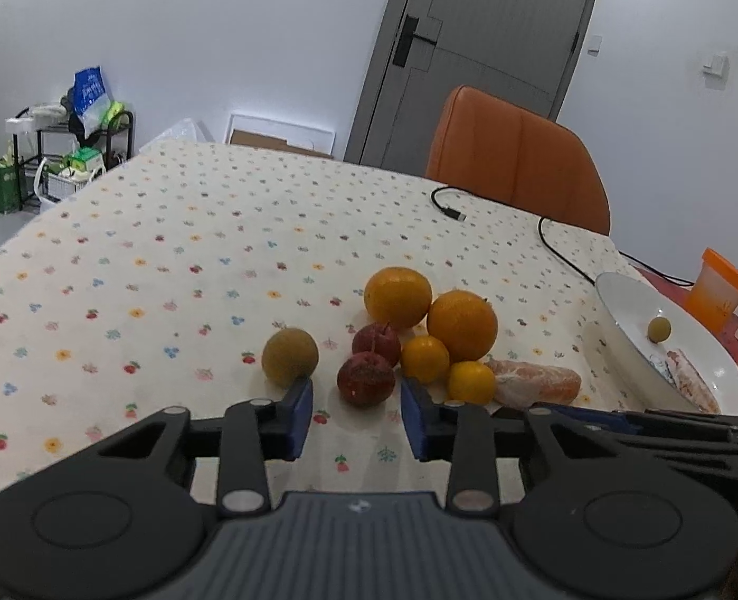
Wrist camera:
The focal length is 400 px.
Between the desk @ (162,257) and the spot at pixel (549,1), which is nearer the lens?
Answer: desk @ (162,257)
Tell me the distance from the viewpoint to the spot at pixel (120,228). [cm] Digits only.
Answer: 23.6
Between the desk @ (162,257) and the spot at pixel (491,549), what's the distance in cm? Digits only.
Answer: 24.1
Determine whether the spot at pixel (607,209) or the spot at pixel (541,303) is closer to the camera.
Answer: spot at pixel (541,303)
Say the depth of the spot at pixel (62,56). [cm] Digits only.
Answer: 117.1
